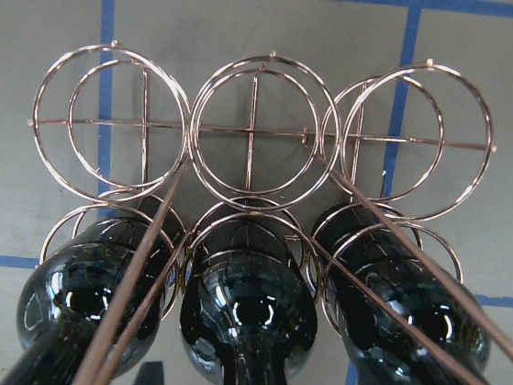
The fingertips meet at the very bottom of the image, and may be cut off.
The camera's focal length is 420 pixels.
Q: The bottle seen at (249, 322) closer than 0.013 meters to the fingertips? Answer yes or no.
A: no
